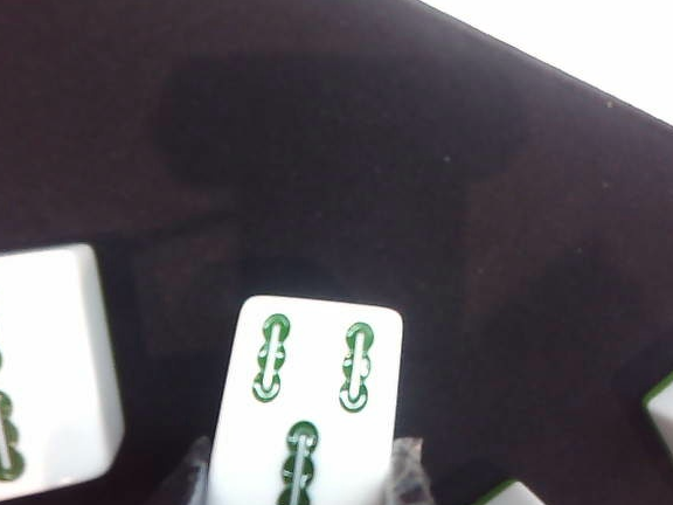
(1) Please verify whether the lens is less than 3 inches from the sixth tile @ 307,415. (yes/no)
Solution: no
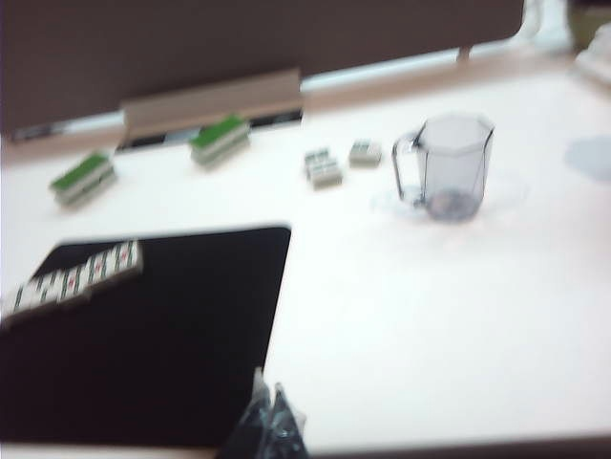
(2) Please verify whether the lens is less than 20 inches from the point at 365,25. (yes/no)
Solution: no
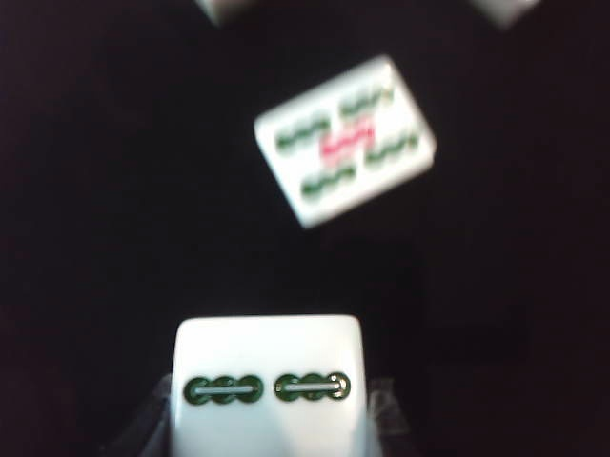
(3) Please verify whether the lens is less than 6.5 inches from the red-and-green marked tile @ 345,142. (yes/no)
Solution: yes
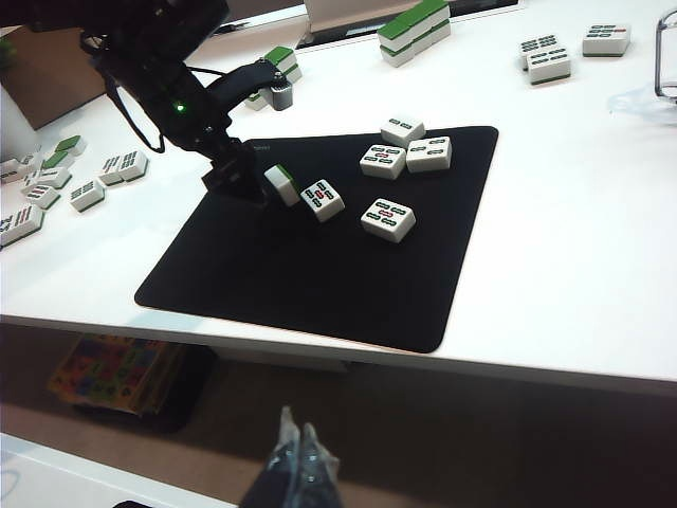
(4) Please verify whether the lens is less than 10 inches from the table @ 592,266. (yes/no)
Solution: no
